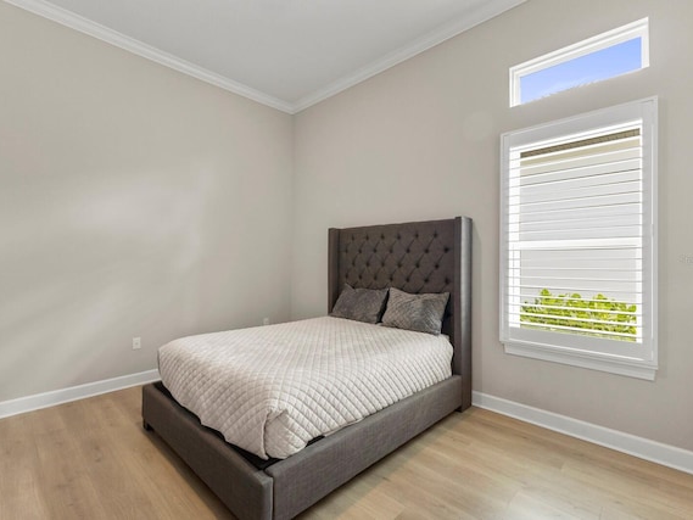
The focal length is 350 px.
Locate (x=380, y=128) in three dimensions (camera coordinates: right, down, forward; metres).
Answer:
(0.33, -1.29, 3.44)

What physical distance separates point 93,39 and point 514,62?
3.34 meters

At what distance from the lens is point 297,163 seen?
14.4 feet

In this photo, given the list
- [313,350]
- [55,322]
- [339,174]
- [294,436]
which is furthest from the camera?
[339,174]

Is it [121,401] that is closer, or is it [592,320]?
[592,320]

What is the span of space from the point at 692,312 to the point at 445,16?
2.58 meters

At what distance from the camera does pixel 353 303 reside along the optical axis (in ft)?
10.6

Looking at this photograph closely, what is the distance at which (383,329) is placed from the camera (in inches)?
108

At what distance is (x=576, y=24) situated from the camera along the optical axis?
2.32 m

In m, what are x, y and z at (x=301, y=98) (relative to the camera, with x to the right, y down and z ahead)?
(-0.54, -1.92, 4.15)

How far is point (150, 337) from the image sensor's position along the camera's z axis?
10.4 feet

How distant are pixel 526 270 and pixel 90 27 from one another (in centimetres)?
388

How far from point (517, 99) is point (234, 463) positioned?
2904 mm

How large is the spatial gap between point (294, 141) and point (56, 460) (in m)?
3.76

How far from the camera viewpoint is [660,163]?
6.62ft

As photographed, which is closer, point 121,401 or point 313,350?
point 313,350

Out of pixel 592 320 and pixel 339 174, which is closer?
pixel 592 320

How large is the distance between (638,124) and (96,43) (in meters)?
3.98

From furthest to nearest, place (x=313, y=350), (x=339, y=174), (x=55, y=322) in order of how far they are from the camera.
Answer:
(x=339, y=174) → (x=55, y=322) → (x=313, y=350)

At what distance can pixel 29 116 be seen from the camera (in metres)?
2.53

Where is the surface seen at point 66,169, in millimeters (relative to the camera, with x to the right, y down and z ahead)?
(-2212, -710, 2692)

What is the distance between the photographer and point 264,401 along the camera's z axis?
1.45 metres

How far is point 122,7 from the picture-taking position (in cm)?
261
